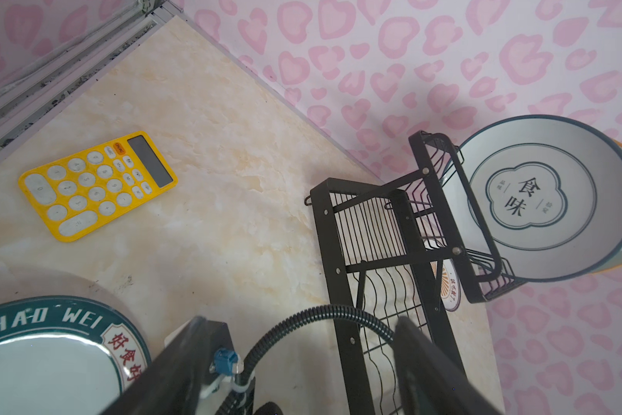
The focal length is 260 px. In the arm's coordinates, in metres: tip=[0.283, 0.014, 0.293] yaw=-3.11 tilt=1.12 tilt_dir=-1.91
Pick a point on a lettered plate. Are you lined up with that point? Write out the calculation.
Lettered plate: pixel (551, 176)
Going straight down, the gripper lands at: (145, 344)
Offset right in the image ≈ 0.357 m
Offset up in the image ≈ 0.164 m
Image right, in the arm's axes = (cos(yaw), sin(yaw)) = (cos(-3.11), sin(-3.11)) = (-1.000, -0.032)
Image up, in the arm's axes = (-sin(yaw), cos(yaw)) = (0.032, -1.000)
Move = offset right * image right + offset up * image up = 0.357 * (-1.000, -0.032) + 0.164 * (0.032, -1.000) = (-0.352, -0.175) m
Goal = tip + move = (0.283, 0.014) + (-0.352, -0.175) = (-0.069, -0.161) m
Distance to move = sqrt((-0.352)^2 + (-0.175)^2) = 0.393 m
Lined up (within 0.02 m)? 0.393 >= 0.02, so no
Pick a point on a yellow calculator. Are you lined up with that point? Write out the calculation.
Yellow calculator: pixel (88, 187)
Going straight down, the gripper lands at: (145, 344)
Offset right in the image ≈ -0.101 m
Offset up in the image ≈ 0.149 m
Image right, in the arm's axes = (cos(yaw), sin(yaw)) = (cos(-3.11), sin(-3.11)) = (-1.000, -0.032)
Image up, in the arm's axes = (-sin(yaw), cos(yaw)) = (0.032, -1.000)
Move = offset right * image right + offset up * image up = -0.101 * (-1.000, -0.032) + 0.149 * (0.032, -1.000) = (0.106, -0.146) m
Goal = tip + move = (0.283, 0.014) + (0.106, -0.146) = (0.389, -0.132) m
Distance to move = sqrt(0.106^2 + (-0.146)^2) = 0.180 m
Lined up (within 0.02 m)? 0.180 >= 0.02, so no
